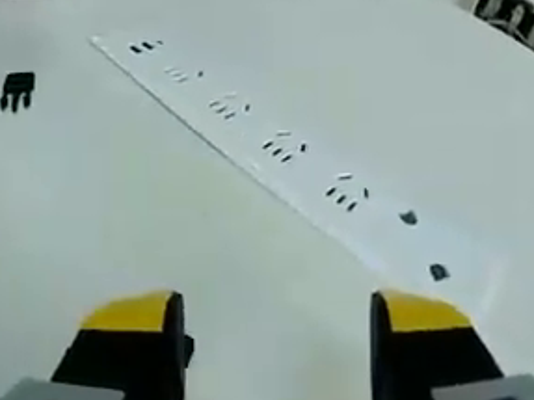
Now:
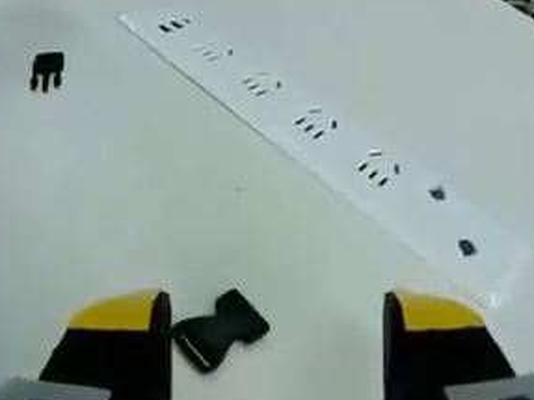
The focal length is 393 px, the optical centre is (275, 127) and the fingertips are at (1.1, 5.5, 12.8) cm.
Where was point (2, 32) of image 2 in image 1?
out of view
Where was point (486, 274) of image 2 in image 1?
[460, 295]
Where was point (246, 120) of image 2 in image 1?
[213, 143]
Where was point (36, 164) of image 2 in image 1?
[4, 184]
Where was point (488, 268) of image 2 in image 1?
[462, 290]
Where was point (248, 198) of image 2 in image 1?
[212, 222]
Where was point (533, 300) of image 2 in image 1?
[510, 318]
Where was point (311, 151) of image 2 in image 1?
[279, 175]
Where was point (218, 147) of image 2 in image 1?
[184, 171]
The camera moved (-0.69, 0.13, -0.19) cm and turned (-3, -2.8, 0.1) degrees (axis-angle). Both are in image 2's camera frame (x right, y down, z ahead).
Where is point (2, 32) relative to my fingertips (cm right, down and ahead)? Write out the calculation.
In image 1: out of view, so can't triangulate
Depth by eye ~ 22.6 cm
Right of the camera ~ -19.6 cm
Down from the camera ~ -6.8 cm
From the fingertips = (right, down, depth) - fingertips = (-19.6, -6.8, 22.6) - (1.1, 5.5, 12.8) = (-20.7, -12.3, 9.8) cm
Would the fingertips close on that exact spot? no
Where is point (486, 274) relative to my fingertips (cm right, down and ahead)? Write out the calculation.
In image 1: (460, 295)
Lens distortion: too large to triangulate
Depth by eye ~ 15.8 cm
Right of the camera ~ 10.1 cm
Down from the camera ~ 7.0 cm
From the fingertips = (right, down, depth) - fingertips = (10.1, 7.0, 15.8) - (1.1, 5.5, 12.8) = (9.0, 1.5, 3.0) cm
Would the fingertips close on that exact spot? no
